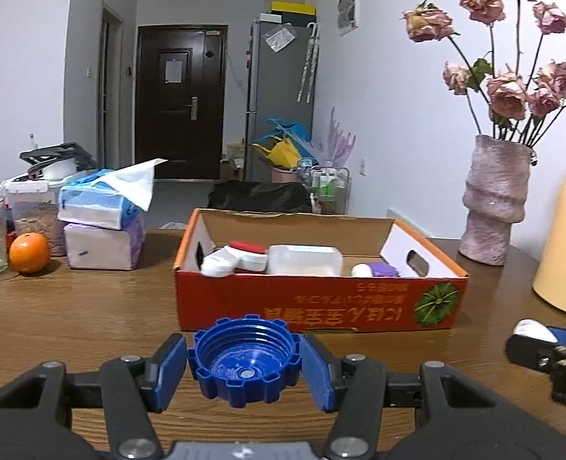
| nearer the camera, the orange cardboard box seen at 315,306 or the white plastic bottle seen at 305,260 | orange cardboard box |
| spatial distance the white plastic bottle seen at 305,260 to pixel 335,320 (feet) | 0.3 |
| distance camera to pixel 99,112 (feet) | 10.3 |
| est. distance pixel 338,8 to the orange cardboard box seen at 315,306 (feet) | 8.1 |
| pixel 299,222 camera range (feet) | 1.9 |
